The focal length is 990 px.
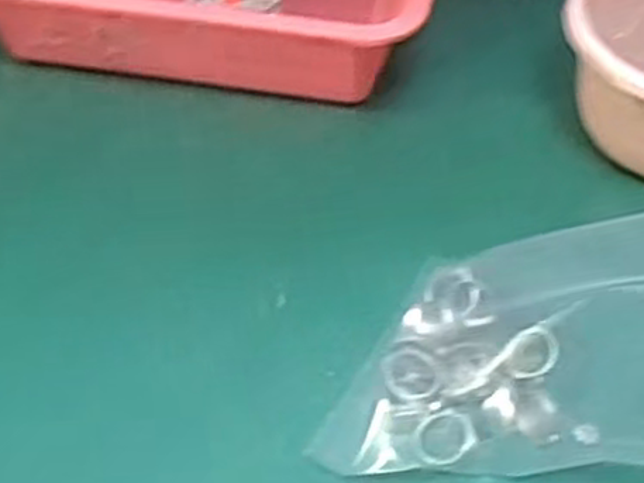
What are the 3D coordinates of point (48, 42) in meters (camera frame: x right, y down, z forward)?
(-0.183, -0.133, 0.647)

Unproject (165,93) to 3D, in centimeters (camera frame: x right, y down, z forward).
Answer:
(-10.4, -9.9, 64.8)

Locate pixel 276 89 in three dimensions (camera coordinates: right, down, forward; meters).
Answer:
(-0.030, -0.102, 0.655)

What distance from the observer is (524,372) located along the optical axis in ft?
1.58

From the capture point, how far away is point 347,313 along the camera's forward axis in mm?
523

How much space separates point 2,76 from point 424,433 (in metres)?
0.37

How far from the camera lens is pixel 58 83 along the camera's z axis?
643mm

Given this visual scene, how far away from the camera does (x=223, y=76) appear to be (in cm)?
65.7

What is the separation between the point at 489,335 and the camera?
496mm

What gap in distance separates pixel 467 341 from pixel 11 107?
33.0 cm

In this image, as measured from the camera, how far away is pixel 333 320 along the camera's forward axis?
0.52 meters

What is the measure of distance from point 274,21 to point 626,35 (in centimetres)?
22.6

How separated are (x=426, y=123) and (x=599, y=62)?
0.433 ft

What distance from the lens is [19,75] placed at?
0.64 m

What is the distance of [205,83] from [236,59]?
27 millimetres

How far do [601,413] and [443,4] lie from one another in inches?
14.25

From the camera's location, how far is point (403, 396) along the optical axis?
472 millimetres

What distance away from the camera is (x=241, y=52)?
0.66m
